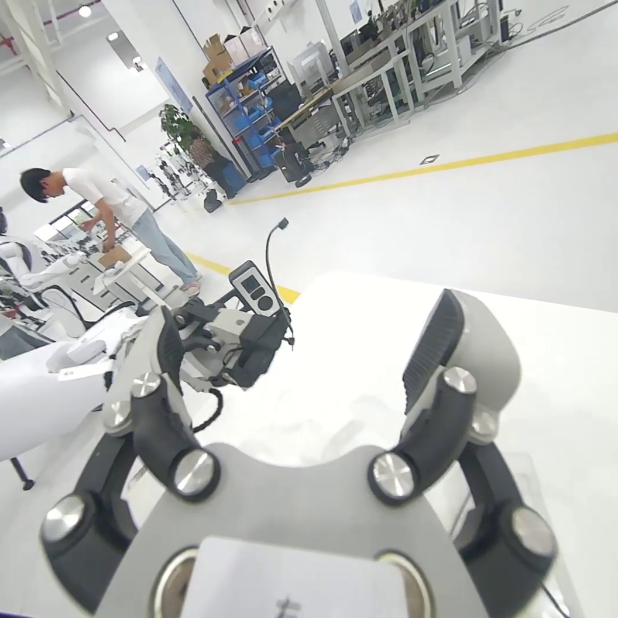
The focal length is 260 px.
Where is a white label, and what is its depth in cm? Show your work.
Location: (239, 578)
Edge pixels: (191, 577), (401, 577)
Size in pixels = 401 − 191 = 210 px
Actual size ≈ 3.4 cm
Depth = focal length × actual size ÷ size in pixels = 260 × 3.4 ÷ 210 = 4.2 cm
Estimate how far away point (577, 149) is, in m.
1.447
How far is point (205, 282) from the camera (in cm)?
295.9
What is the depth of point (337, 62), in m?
3.669
